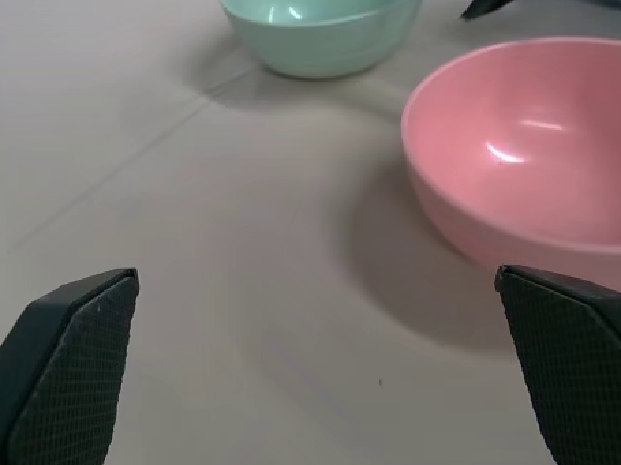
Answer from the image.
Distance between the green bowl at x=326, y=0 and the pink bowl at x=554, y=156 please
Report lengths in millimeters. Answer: 218 millimeters
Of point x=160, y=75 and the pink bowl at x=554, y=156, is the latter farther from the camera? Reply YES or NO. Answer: NO
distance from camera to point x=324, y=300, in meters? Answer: 0.231 meters
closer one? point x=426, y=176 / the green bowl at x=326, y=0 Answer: Point x=426, y=176
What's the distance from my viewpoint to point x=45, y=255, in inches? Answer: 10.7 inches
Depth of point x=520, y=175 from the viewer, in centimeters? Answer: 26.2 centimeters
